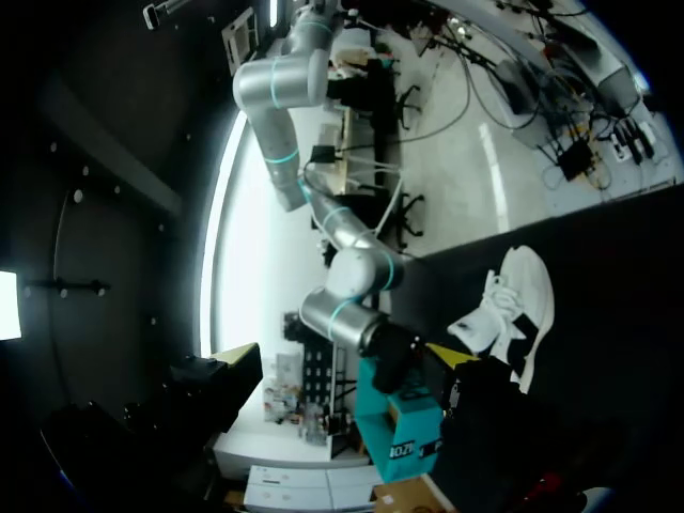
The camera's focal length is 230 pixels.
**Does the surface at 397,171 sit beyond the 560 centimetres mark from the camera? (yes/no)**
No

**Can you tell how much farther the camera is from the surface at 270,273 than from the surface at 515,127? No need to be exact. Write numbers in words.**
Two hundred forty-six centimetres

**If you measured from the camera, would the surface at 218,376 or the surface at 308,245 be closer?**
The surface at 218,376

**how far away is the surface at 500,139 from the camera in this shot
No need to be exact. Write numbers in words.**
One hundred five centimetres

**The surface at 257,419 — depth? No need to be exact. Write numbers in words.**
Two hundred eighty-six centimetres

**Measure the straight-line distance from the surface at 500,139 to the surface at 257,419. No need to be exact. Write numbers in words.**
Four hundred fifty-six centimetres

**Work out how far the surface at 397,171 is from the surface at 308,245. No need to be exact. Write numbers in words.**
One hundred sixty centimetres

